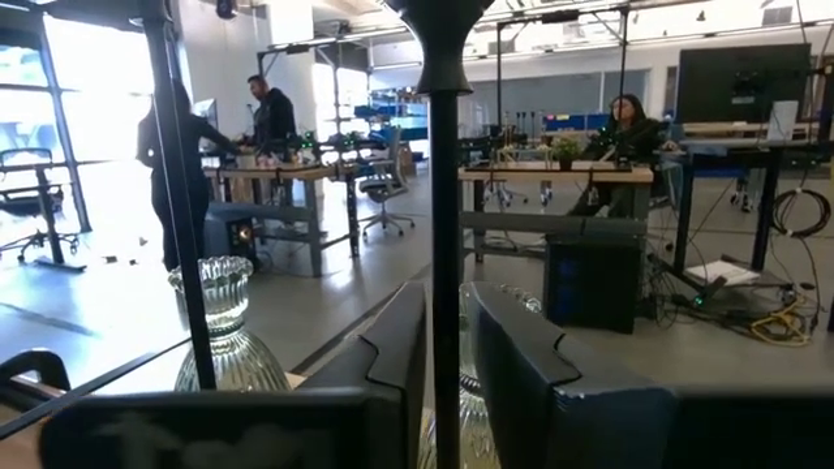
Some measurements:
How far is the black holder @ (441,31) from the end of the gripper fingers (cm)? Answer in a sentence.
Measured at the fingertips, my distance to the black holder @ (441,31) is 6.4cm.
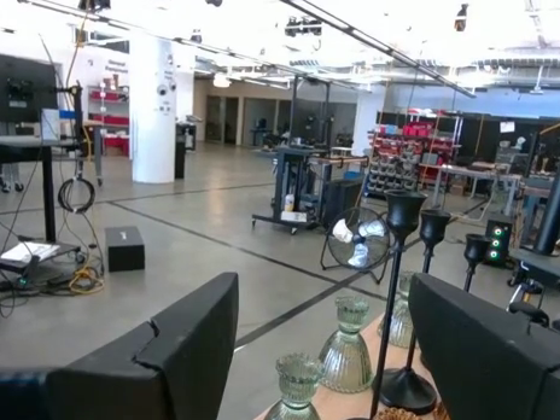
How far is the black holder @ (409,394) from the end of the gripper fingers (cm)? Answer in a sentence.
Measured at the fingertips, my distance to the black holder @ (409,394) is 36.0cm.
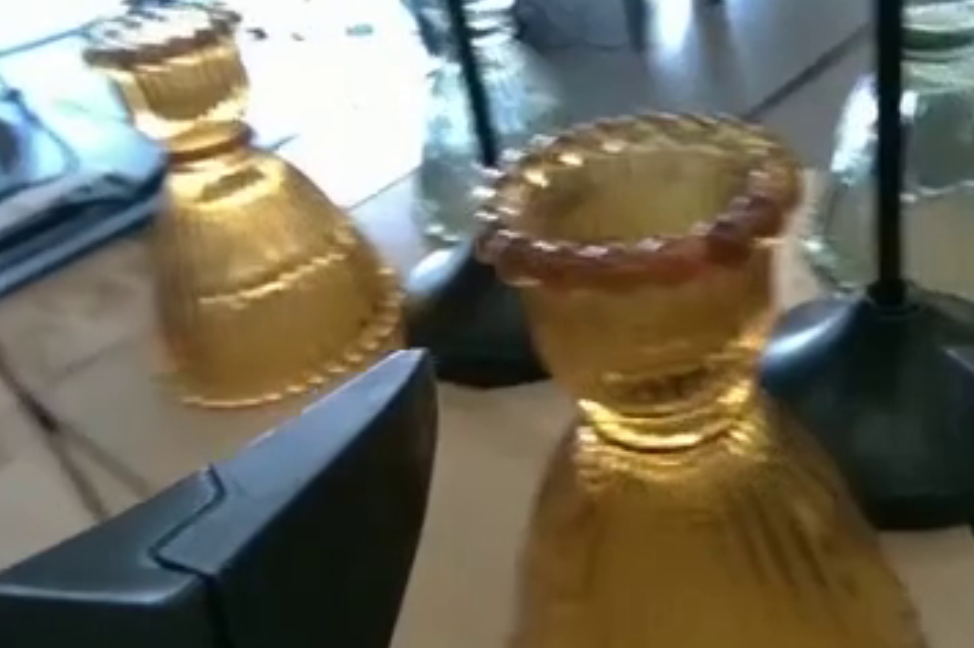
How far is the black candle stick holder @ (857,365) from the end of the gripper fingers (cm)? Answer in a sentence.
Measured at the fingertips, my distance to the black candle stick holder @ (857,365) is 7.1cm.
